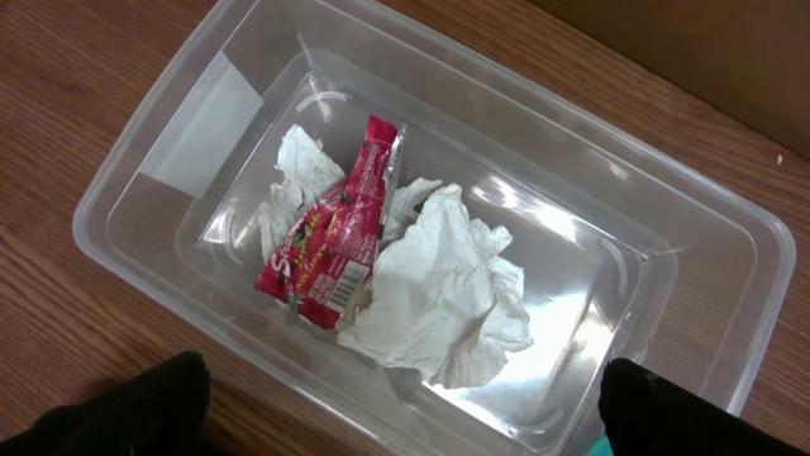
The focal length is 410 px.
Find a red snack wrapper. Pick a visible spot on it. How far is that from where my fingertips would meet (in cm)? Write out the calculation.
Where the fingertips would meet: pixel (402, 374), depth ≈ 9.5 cm
Red snack wrapper: pixel (317, 272), depth ≈ 26.4 cm
Forward = object depth − fingertip depth = 26.4 − 9.5 = 16.9 cm
Right of the fingertips ≈ -5.6 cm
Down from the fingertips ≈ -0.6 cm
Straight-line distance = √(forward² + right² + down²) = √(16.9² + (-5.6)² + (-0.6)²) = 17.8 cm
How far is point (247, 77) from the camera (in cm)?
25.8
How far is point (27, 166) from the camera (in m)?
0.31
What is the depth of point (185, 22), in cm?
32.9
